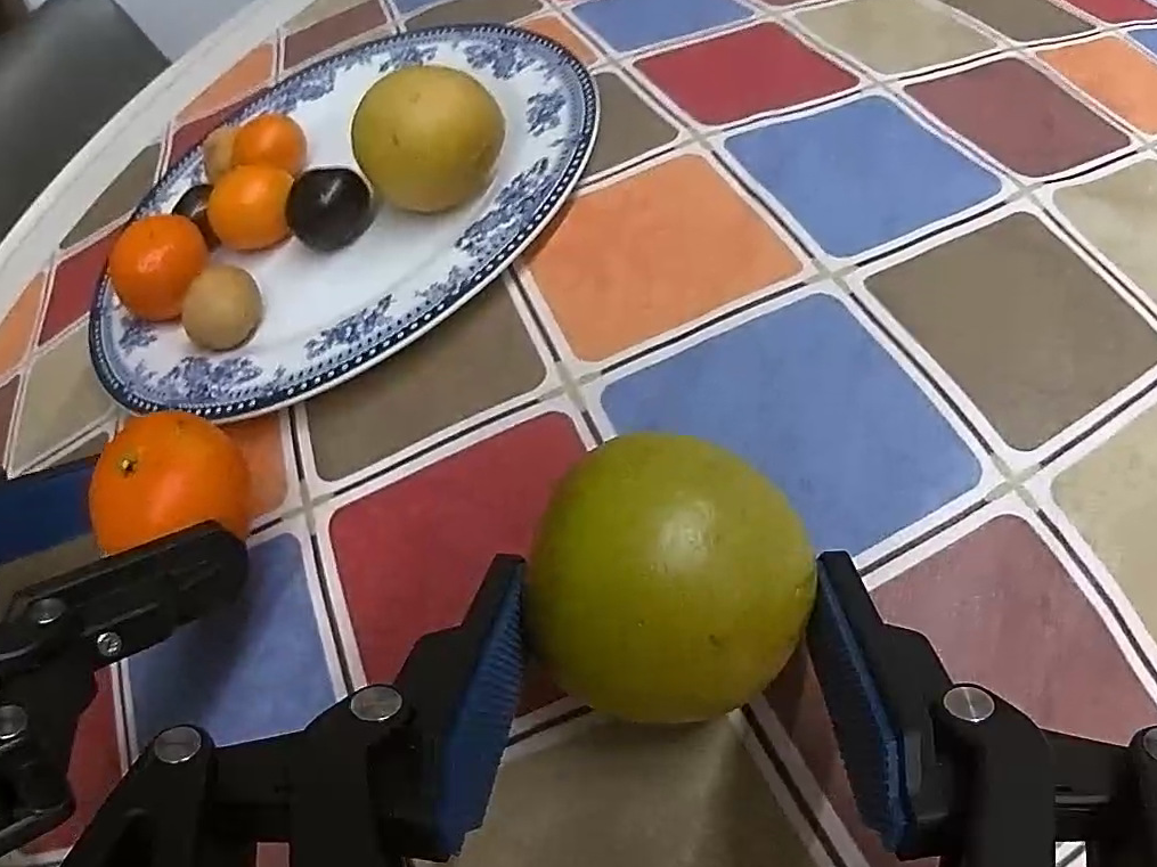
From the camera's angle, does the orange located at column 156, row 258 head right if it's pushed away from the large yellow-green fruit located at column 669, row 571? -> no
Which one, the orange located at column 156, row 258 or the large yellow-green fruit located at column 669, row 571, is not the leftmost of the two? -> the large yellow-green fruit
In standard image coordinates, where y grows downward, which of the large yellow-green fruit located at column 669, row 571 or the orange located at column 156, row 258 has the smaller y value? -> the orange
If pixel size alone were used to judge real size, would that method overestimate or underestimate the large yellow-green fruit located at column 669, row 571 relative to the orange located at column 156, row 258? -> overestimate
